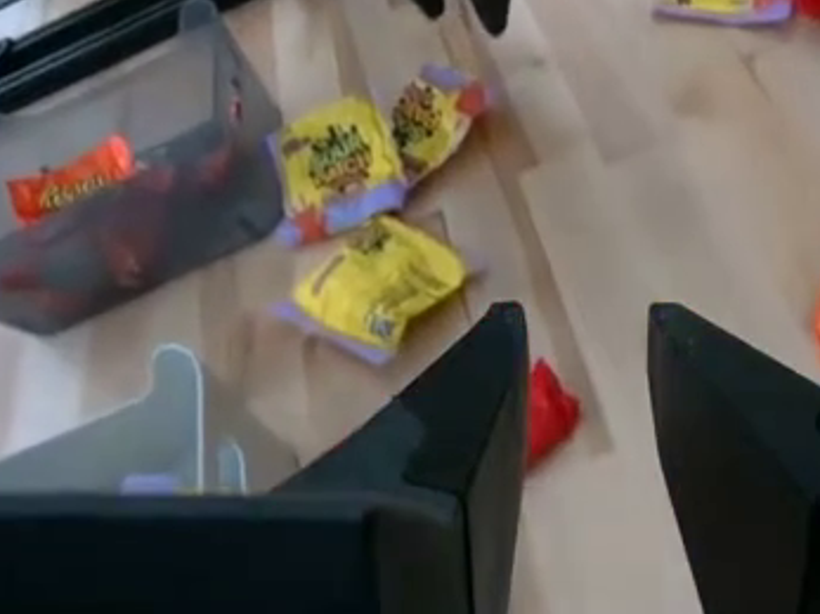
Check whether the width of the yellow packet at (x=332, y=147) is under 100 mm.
Yes.

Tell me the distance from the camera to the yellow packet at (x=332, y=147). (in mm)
Roughly 433 mm.

